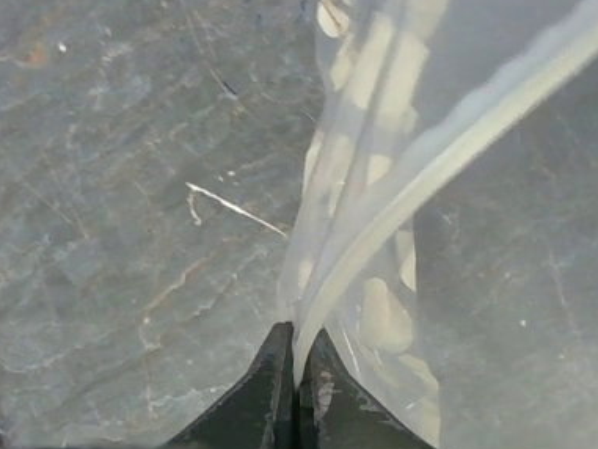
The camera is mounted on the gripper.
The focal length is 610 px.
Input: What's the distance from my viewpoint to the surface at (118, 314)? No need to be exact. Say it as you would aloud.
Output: thirty-eight centimetres
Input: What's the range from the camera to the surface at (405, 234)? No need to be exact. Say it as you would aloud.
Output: thirty-four centimetres
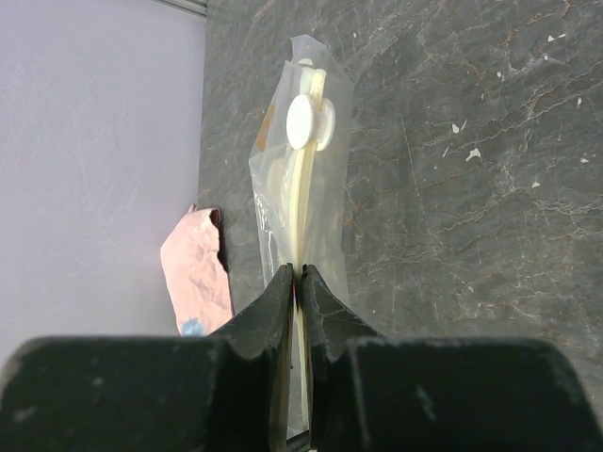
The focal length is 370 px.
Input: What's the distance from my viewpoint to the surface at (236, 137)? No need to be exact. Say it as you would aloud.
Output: fifty-nine centimetres
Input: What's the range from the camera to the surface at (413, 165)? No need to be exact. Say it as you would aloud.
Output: twenty-nine centimetres
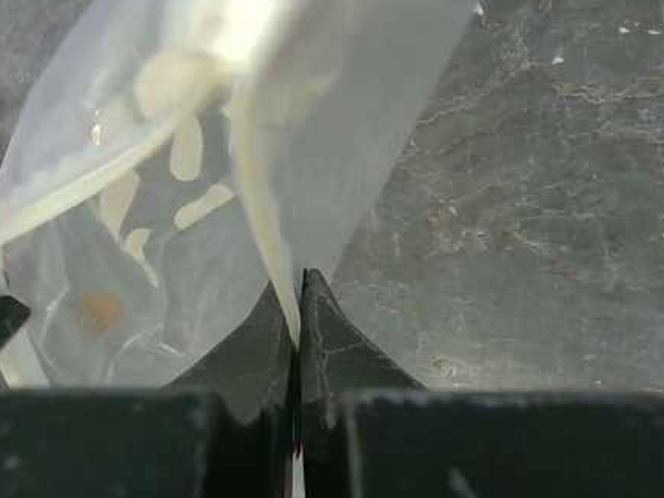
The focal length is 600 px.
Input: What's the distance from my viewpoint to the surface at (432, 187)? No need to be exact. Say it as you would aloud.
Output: twenty-nine centimetres
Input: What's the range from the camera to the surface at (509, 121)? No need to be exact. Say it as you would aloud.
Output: twenty-six centimetres
